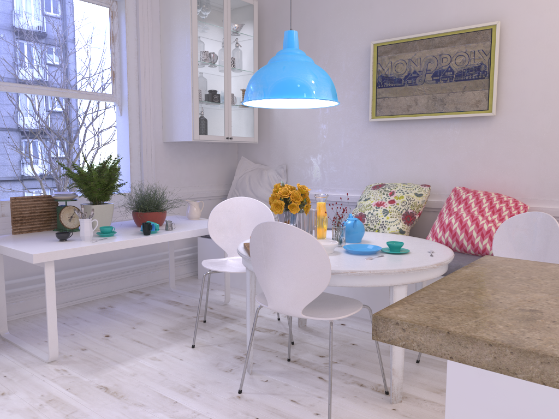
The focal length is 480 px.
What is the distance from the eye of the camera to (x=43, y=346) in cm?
283

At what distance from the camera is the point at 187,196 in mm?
4469

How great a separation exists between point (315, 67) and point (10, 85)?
220 centimetres

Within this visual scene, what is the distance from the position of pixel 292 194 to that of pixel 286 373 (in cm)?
93

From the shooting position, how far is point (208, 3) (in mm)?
4020

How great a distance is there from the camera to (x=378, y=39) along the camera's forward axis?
3902mm

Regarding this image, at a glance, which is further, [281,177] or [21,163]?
[21,163]

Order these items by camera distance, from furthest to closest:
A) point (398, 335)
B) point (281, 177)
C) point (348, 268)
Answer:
point (281, 177) → point (348, 268) → point (398, 335)

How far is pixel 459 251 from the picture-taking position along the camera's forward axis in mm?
3153

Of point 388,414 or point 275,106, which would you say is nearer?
point 388,414

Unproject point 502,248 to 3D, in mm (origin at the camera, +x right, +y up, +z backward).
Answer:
(1174, -206, -2549)

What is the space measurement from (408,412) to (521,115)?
2210 millimetres

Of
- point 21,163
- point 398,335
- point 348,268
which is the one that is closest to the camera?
point 398,335

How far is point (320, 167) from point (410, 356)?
2.07m

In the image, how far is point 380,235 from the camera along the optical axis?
2.96 metres

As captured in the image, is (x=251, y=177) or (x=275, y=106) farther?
(x=251, y=177)

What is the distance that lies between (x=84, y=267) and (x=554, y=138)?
345cm

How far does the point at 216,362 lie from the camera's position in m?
2.62

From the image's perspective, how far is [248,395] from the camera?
2264mm

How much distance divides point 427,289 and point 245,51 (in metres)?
3.82

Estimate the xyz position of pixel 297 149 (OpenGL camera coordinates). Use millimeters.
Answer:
(165, 561, -4501)

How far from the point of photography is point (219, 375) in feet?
8.09

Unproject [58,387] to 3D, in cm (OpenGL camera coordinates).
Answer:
(-107, -86, -234)
